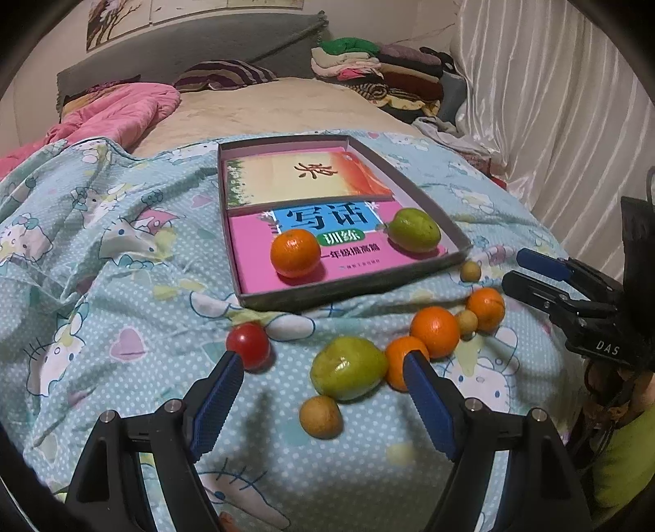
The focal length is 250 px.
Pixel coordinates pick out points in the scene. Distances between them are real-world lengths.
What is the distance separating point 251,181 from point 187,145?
22.8 cm

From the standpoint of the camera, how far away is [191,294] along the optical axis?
160mm

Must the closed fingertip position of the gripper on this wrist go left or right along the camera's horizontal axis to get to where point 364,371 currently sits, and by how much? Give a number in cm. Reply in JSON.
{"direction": "right", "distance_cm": 2.4}

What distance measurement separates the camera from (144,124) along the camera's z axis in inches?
17.43

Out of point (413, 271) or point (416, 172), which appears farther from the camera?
point (416, 172)

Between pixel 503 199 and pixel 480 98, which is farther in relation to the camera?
pixel 480 98

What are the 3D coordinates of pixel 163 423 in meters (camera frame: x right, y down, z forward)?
(-0.053, 0.045, 0.061)

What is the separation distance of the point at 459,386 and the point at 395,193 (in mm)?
252

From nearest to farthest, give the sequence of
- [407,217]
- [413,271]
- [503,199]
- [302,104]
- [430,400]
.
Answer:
[430,400] → [413,271] → [407,217] → [503,199] → [302,104]

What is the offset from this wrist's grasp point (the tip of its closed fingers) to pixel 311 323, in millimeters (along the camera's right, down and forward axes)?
(-9, -10, 37)

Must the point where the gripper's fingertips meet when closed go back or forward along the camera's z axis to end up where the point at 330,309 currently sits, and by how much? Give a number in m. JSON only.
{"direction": "forward", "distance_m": 0.054}

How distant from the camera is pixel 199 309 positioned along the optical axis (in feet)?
0.528

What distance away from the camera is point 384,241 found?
251 millimetres

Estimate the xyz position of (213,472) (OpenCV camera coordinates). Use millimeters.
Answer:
(-65, 108, 105)

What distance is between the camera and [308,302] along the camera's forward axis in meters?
0.179

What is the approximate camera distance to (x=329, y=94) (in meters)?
0.877

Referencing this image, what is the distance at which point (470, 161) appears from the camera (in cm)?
113.6

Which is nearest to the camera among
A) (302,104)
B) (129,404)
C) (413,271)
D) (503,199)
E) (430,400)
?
(430,400)

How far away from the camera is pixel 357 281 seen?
0.593 feet

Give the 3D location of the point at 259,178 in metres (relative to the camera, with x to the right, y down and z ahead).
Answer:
(-0.083, -0.136, 0.289)

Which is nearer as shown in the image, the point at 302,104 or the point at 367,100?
the point at 302,104

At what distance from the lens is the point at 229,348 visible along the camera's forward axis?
0.483ft

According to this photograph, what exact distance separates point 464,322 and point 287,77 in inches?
75.93

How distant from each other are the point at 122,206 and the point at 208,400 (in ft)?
1.053

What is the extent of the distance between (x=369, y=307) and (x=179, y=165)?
36.6 cm

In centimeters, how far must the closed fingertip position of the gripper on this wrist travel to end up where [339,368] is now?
2.1

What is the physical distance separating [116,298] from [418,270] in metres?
0.250
